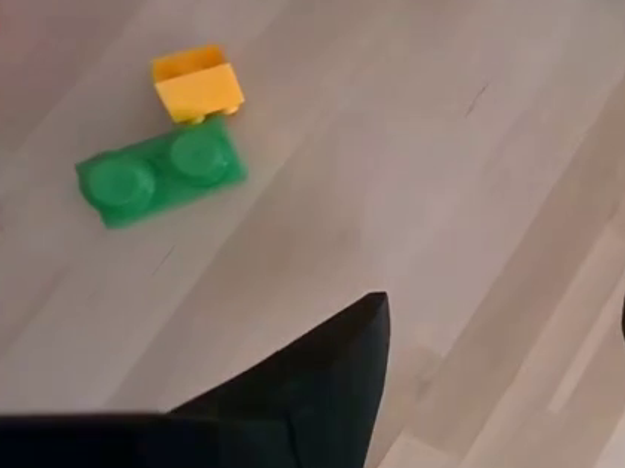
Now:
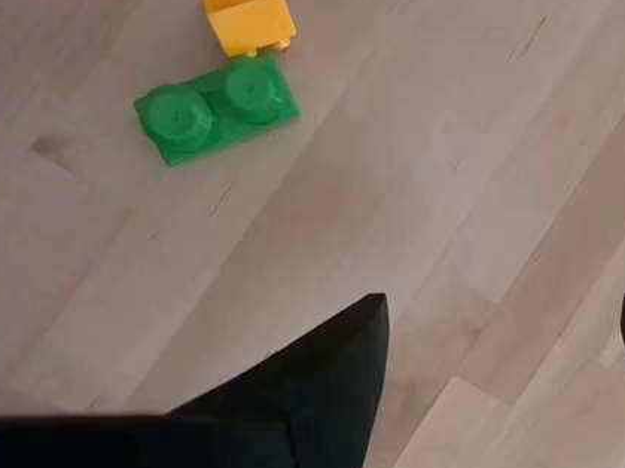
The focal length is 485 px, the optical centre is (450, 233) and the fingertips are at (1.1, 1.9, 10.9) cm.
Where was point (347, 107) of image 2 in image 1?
[295, 167]
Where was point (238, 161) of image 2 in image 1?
[184, 221]
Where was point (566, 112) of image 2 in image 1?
[508, 170]
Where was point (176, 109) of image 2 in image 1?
[118, 176]
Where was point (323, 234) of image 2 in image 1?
[270, 289]
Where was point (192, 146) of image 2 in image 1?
[135, 209]
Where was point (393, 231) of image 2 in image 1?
[340, 285]
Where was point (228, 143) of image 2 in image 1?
[172, 205]
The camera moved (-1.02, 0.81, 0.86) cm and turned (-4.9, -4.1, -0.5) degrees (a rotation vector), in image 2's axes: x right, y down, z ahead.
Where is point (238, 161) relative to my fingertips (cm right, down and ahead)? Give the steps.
Match in image 1: (184, 221)
Lens distortion: small, but the shift is too small to rely on once the turn is undone
Depth by eye ~ 23.8 cm
Right of the camera = (x - centre x) * depth / focal length = (238 - 450) * 23.8 / 485 = -10.4 cm
Down from the camera = (y - centre y) * depth / focal length = (161 - 233) * 23.8 / 485 = -3.5 cm
From the fingertips = (right, down, depth) - fingertips = (-10.4, -3.5, 23.8) - (1.1, 1.9, 10.9) = (-11.5, -5.4, 12.9) cm
Between the fingers? no
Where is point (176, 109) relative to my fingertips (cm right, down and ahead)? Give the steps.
Match in image 1: (118, 176)
Lens distortion: small
Without the rotation = (118, 176) rotated by (4.9, 4.1, 0.5) degrees = (163, 134)
Parallax in y = 134 - 109 = 25 px
Pixels from centre = 134 - 233 = -99 px
Depth = (focal length * move down - pixels from centre * move ahead) / parallax = (485 * 0.81 - (-99) * 0.86) / 25 = (392.85 - (-85.14)) / 25 = 477.99 / 25 = 19.1 cm
Right of the camera ~ -10.9 cm
Down from the camera ~ -5.0 cm
From the fingertips = (right, down, depth) - fingertips = (-10.9, -5.0, 19.1) - (1.1, 1.9, 10.9) = (-12.0, -6.9, 8.2) cm
Between the fingers? no
